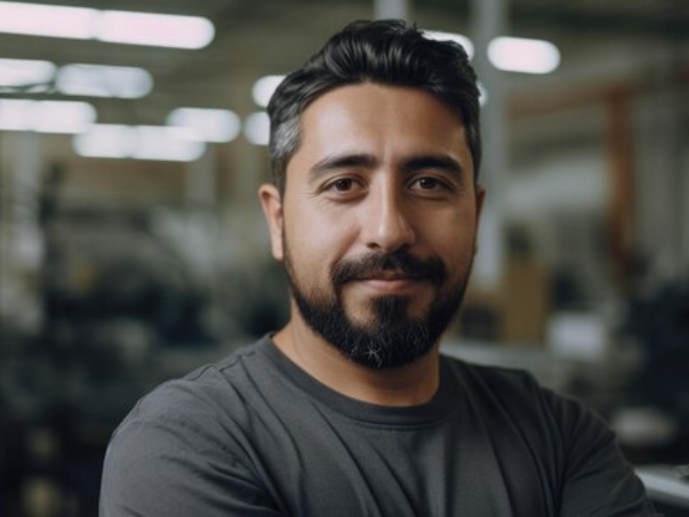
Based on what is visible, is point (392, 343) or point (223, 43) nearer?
point (392, 343)

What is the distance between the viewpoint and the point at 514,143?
9.99 m

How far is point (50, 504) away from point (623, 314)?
2663 mm

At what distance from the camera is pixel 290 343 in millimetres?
1100

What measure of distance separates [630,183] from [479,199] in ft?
23.0

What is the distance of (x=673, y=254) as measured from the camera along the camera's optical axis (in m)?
7.47

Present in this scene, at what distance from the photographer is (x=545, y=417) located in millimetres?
1123

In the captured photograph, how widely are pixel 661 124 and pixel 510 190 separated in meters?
2.54

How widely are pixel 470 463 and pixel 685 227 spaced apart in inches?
281

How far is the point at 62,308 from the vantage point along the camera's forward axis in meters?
4.41

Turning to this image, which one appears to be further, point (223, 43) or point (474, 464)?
point (223, 43)

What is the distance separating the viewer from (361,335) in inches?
40.1

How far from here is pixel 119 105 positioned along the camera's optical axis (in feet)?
25.1

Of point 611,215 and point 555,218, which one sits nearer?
point 611,215

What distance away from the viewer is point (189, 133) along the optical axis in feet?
32.8

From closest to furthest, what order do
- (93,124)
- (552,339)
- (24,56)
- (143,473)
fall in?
1. (143,473)
2. (552,339)
3. (24,56)
4. (93,124)

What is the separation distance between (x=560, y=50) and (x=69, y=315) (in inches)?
213

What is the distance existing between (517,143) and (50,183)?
6907 mm

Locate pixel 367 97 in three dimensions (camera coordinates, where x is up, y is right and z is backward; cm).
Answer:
(19, 3, -105)

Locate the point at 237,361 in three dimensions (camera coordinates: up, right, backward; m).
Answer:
(-0.13, -0.13, -1.09)

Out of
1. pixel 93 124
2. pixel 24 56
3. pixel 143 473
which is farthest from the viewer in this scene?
pixel 93 124

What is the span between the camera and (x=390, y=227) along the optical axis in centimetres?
98

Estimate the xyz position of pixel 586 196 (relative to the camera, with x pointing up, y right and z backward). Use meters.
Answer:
(0.64, 2.50, -8.92)
